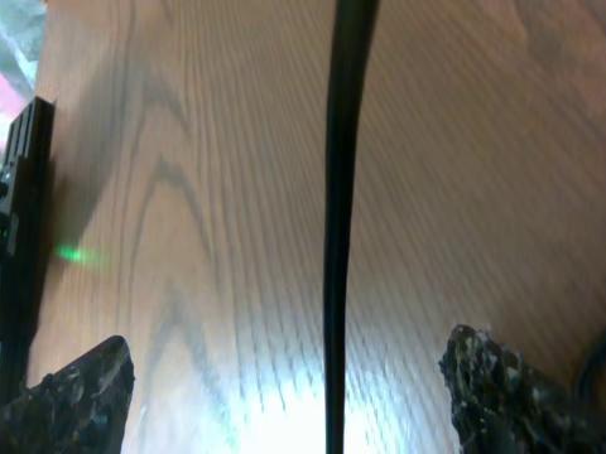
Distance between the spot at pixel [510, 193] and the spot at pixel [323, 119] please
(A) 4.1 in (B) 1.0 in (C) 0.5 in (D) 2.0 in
(A) 4.1 in
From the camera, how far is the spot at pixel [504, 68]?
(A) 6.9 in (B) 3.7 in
(A) 6.9 in
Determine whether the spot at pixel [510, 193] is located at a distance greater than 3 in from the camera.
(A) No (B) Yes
(B) Yes
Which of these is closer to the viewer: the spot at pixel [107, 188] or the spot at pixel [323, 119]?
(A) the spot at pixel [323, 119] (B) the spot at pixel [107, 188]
(A) the spot at pixel [323, 119]
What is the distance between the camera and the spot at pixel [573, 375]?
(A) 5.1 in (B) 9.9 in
(A) 5.1 in
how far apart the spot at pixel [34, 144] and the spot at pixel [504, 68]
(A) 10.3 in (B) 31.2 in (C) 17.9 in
(C) 17.9 in
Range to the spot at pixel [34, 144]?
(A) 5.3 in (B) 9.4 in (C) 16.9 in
(C) 16.9 in
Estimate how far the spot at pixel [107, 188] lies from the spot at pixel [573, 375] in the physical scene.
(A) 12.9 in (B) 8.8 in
(A) 12.9 in
